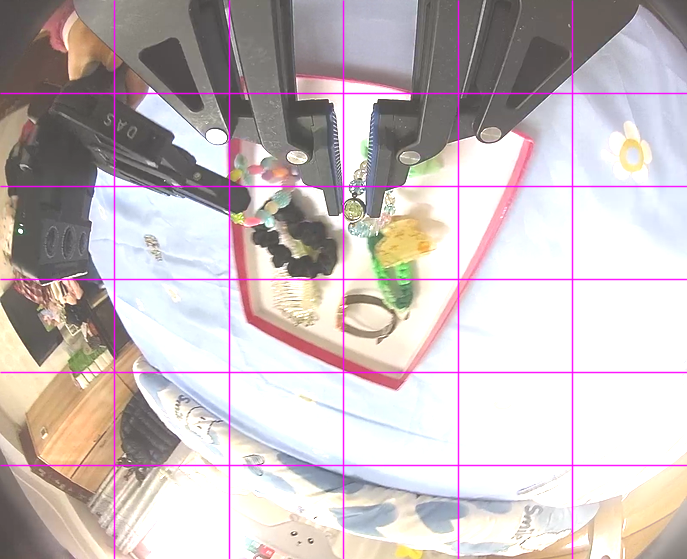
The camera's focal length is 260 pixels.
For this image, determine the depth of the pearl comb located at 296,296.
284 mm
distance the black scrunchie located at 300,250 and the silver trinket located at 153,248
361 mm
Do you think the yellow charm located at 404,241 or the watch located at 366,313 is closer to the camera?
the yellow charm
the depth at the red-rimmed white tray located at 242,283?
287 mm
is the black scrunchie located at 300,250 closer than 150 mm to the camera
no
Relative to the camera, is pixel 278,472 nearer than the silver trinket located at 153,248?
no
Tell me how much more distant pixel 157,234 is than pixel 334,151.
276 mm
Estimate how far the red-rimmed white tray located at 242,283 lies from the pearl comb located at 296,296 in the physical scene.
67 mm
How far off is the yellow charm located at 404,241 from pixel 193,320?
461 mm
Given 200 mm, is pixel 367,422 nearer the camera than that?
no
